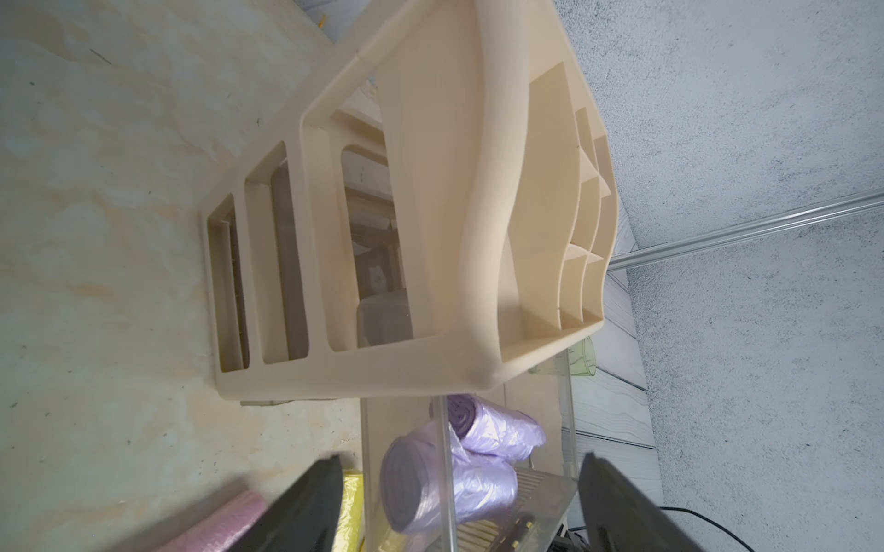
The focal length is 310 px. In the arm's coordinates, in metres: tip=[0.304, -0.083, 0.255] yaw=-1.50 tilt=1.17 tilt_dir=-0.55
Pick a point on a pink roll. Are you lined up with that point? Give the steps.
Pink roll: pixel (235, 524)
Where the gripper would land, going straight down: (188, 443)
Offset right in the picture ≈ 0.033 m
Offset up in the picture ≈ -0.050 m
Picture right, in the arm's axes = (cos(yaw), sin(yaw)) = (cos(-1.50), sin(-1.50)) = (0.071, -0.997)
Picture up, in the arm's axes = (-sin(yaw), cos(yaw)) = (0.997, 0.071)
Move = offset right × picture right + offset up × picture up = 0.033 × (0.071, -0.997) + (-0.050) × (0.997, 0.071) = (-0.048, -0.036) m
Target = tip + move = (0.304, -0.083) + (-0.048, -0.036) = (0.256, -0.119) m
Length of the move = √((-0.048)² + (-0.036)²) = 0.060 m
Lined up (within 0.02 m)? 0.060 ≥ 0.02, so no
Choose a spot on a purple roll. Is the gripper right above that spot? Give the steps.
Purple roll: pixel (486, 485)
Where the gripper would land, going straight down: (188, 443)
Offset right in the picture ≈ 0.106 m
Offset up in the picture ≈ -0.023 m
Picture right, in the arm's axes = (cos(yaw), sin(yaw)) = (cos(-1.50), sin(-1.50)) = (0.071, -0.997)
Picture up, in the arm's axes = (-sin(yaw), cos(yaw)) = (0.997, 0.071)
Move = offset right × picture right + offset up × picture up = 0.106 × (0.071, -0.997) + (-0.023) × (0.997, 0.071) = (-0.015, -0.107) m
Target = tip + move = (0.304, -0.083) + (-0.015, -0.107) = (0.289, -0.190) m
Length of the move = √((-0.015)² + (-0.107)²) = 0.108 m
Lined up (within 0.02 m)? 0.108 ≥ 0.02, so no
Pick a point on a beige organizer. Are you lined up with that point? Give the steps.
Beige organizer: pixel (489, 140)
Where the gripper would land, going straight down: (188, 443)
Offset right in the picture ≈ -0.017 m (measured parallel to the ground, though from here the point appears right of the landing spot)
Offset up in the picture ≈ 0.092 m
Picture right, in the arm's axes = (cos(yaw), sin(yaw)) = (cos(-1.50), sin(-1.50)) = (0.071, -0.997)
Picture up, in the arm's axes = (-sin(yaw), cos(yaw)) = (0.997, 0.071)
Move = offset right × picture right + offset up × picture up = -0.017 × (0.071, -0.997) + 0.092 × (0.997, 0.071) = (0.091, 0.023) m
Target = tip + move = (0.304, -0.083) + (0.091, 0.023) = (0.395, -0.060) m
Length of the move = √(0.091² + 0.023²) = 0.094 m
Lined up (within 0.02 m)? 0.094 ≥ 0.02, so no
